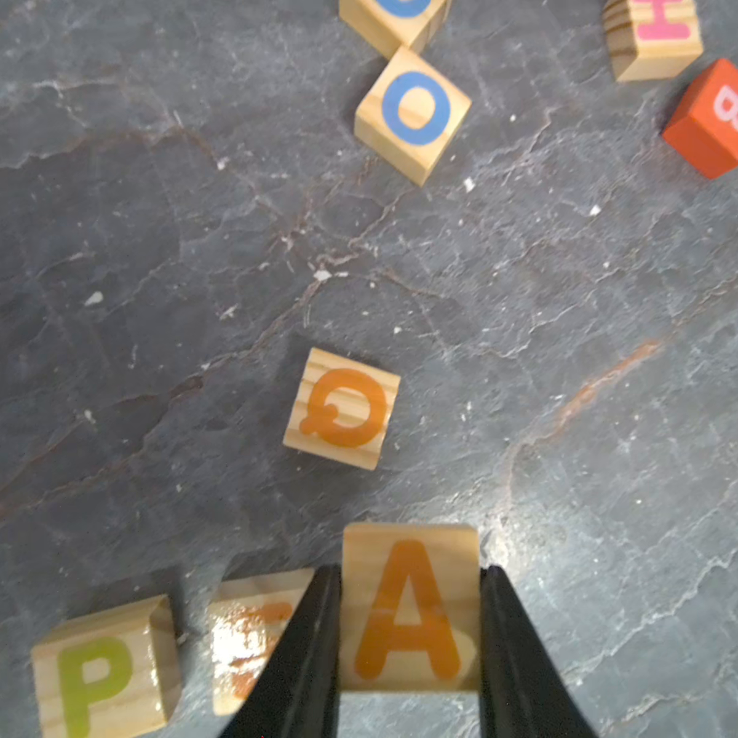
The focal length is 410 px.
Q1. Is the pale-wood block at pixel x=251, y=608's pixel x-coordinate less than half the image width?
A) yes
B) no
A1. A

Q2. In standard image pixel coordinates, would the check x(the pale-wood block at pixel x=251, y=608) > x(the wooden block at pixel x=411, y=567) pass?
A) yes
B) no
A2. B

